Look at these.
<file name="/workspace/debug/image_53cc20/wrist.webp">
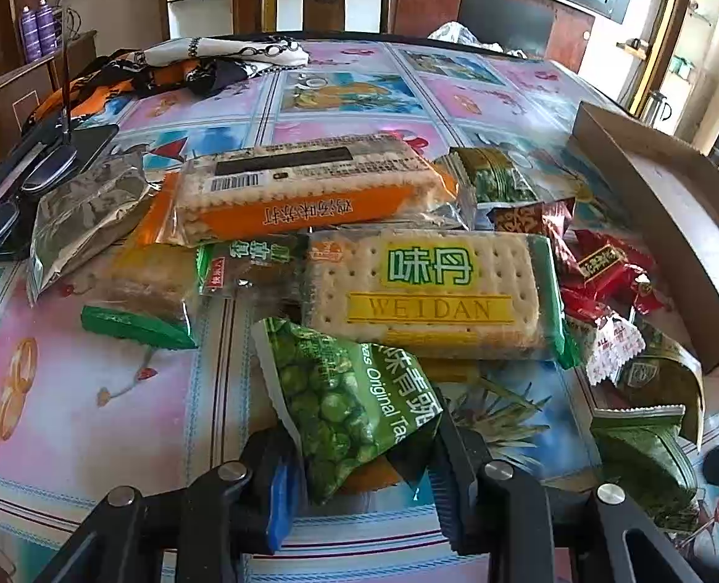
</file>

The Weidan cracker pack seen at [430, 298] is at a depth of 0.134 m.
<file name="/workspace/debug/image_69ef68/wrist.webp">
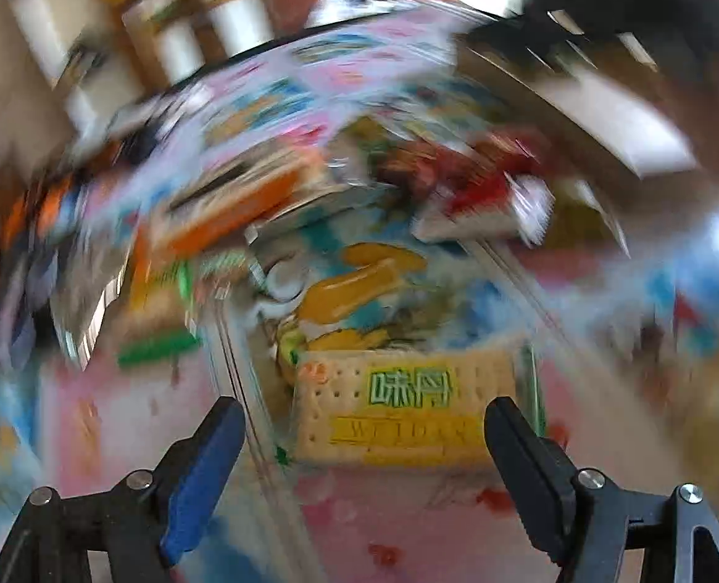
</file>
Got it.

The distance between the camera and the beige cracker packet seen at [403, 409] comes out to 0.133 m.
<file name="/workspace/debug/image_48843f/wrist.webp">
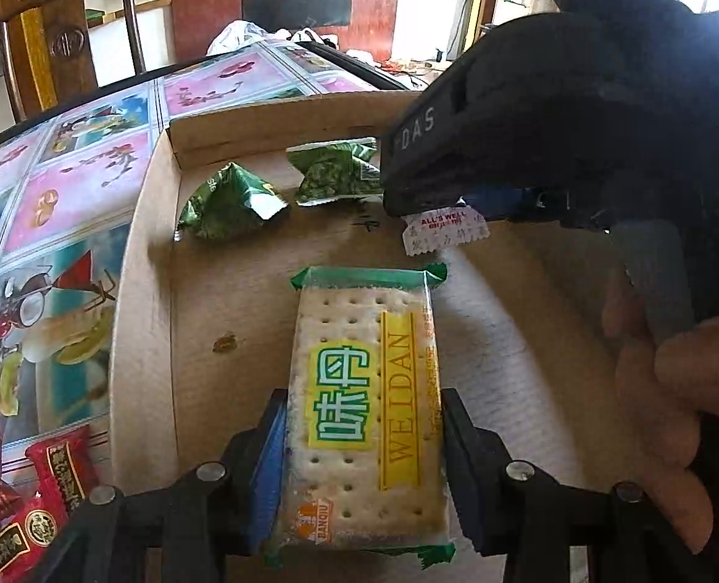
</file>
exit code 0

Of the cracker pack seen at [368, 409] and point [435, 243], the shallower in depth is the cracker pack seen at [368, 409].
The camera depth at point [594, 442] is 0.126 m.
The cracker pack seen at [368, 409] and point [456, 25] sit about 2.383 m from each other.
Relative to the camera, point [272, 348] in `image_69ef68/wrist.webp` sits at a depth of 0.180 m.
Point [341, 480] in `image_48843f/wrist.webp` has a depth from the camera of 0.092 m.
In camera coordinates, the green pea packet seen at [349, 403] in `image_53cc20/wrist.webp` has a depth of 0.089 m.
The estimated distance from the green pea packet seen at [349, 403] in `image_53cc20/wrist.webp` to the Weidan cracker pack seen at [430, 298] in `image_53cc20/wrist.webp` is 0.058 m.
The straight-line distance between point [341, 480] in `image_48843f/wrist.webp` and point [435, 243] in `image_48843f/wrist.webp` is 0.112 m.
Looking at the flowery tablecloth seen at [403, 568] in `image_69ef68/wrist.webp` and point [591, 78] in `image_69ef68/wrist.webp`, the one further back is point [591, 78] in `image_69ef68/wrist.webp`.
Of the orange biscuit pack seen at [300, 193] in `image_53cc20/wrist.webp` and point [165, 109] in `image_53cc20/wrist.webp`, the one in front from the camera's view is the orange biscuit pack seen at [300, 193] in `image_53cc20/wrist.webp`.
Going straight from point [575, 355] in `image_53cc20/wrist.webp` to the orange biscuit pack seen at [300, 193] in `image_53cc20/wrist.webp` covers 0.120 m.
